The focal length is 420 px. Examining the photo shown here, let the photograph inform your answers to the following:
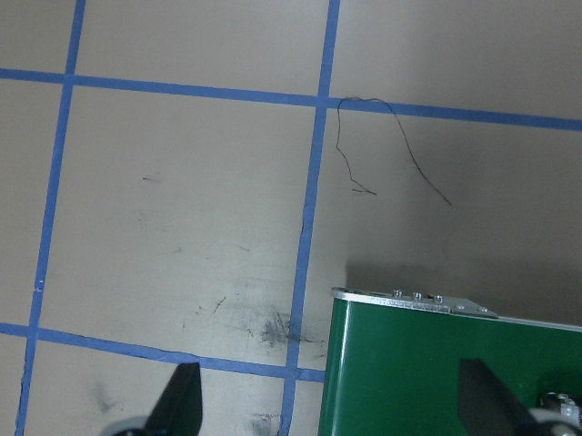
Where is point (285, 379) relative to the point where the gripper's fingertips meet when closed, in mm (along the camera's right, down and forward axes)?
(-21, 84, 209)

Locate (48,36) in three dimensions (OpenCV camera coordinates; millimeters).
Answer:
(-238, -175, 405)

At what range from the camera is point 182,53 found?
392 millimetres

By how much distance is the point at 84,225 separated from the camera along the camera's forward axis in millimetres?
393

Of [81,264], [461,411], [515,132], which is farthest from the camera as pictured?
[81,264]

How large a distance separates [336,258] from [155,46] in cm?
26.0

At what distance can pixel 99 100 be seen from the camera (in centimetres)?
39.7

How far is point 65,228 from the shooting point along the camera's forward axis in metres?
0.394

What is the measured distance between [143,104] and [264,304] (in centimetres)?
21.7

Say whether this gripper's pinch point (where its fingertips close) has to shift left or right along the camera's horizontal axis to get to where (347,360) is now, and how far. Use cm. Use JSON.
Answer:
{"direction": "right", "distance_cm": 2.6}

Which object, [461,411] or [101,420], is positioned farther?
[101,420]

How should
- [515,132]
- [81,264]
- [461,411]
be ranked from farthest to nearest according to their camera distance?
[81,264], [515,132], [461,411]

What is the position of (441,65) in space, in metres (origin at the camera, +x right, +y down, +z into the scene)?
(0.130, -0.134, 0.372)

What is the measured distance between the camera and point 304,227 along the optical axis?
375 mm

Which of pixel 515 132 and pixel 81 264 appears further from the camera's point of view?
pixel 81 264

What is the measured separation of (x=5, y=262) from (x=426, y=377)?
387 millimetres

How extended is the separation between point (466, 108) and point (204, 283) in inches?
11.01

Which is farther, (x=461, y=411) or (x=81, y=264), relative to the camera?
(x=81, y=264)

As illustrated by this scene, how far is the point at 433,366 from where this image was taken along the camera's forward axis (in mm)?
296

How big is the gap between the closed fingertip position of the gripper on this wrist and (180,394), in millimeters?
59

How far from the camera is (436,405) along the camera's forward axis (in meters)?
0.295

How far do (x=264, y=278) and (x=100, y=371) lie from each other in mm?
174

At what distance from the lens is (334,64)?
380 mm

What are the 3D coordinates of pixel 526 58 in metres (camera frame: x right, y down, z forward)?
(0.202, -0.139, 0.366)

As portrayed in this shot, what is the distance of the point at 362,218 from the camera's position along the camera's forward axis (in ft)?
1.218

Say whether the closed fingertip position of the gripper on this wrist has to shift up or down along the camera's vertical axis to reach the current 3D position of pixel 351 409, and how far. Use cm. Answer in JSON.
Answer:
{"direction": "down", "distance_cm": 7.8}

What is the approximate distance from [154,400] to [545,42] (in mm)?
470
